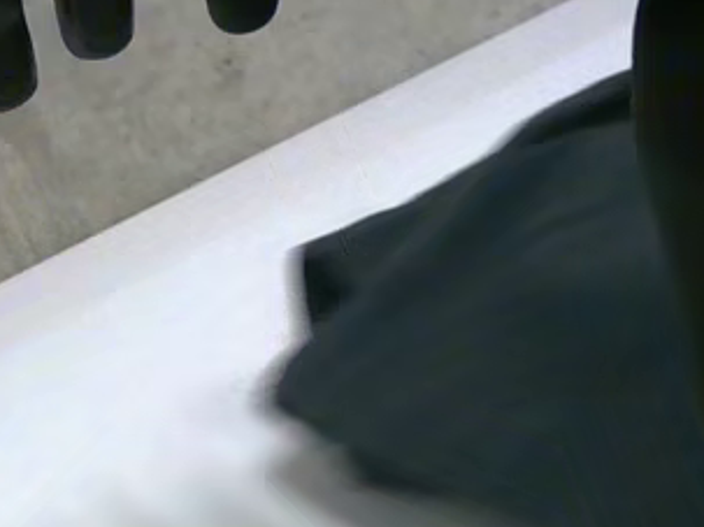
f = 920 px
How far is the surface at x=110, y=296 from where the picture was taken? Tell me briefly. Roughly 527 mm from the viewpoint.
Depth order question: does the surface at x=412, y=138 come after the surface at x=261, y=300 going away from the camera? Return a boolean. True
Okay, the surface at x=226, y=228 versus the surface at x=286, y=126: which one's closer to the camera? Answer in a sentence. The surface at x=226, y=228 is closest.
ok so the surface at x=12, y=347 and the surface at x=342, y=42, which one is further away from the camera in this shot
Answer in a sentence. The more distant is the surface at x=342, y=42.
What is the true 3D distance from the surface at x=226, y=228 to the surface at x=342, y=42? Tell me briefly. Close to 290 mm.
